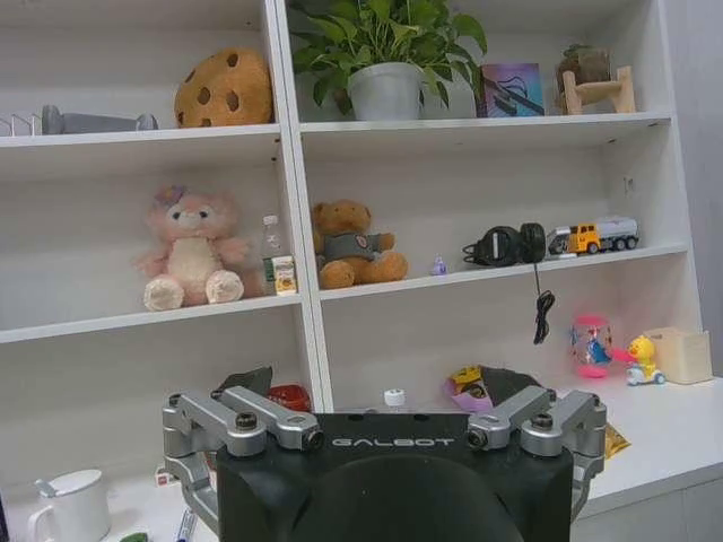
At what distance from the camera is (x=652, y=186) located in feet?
3.94

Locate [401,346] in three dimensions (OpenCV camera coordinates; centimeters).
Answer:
(12.1, 19.2, 118.4)

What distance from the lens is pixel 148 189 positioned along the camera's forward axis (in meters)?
1.04

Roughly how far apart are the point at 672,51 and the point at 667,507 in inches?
58.92

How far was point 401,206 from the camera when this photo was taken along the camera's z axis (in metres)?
1.19

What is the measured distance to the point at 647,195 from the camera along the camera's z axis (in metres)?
1.22

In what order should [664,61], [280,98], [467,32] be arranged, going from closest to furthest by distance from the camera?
[280,98]
[467,32]
[664,61]

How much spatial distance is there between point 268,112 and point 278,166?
0.13m

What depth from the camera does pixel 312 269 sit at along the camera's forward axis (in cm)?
89.1

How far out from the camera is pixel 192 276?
3.011 ft

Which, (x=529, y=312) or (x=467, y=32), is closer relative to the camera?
(x=467, y=32)

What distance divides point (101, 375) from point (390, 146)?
2.826 feet

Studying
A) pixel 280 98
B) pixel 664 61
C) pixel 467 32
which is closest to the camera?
pixel 280 98

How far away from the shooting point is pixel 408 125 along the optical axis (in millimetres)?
948

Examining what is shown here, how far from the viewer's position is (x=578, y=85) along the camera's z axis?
1183 mm

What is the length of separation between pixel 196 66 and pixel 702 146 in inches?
63.95

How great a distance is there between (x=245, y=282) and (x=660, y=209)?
111.3 centimetres

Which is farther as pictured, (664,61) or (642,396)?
(664,61)

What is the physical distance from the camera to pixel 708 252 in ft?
4.84

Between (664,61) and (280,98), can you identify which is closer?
(280,98)

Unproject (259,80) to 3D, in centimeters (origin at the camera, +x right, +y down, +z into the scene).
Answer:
(-20.5, -40.9, 92.6)

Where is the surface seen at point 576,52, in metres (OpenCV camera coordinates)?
(0.591, -0.597, 1.174)

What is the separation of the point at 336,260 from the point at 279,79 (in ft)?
1.30
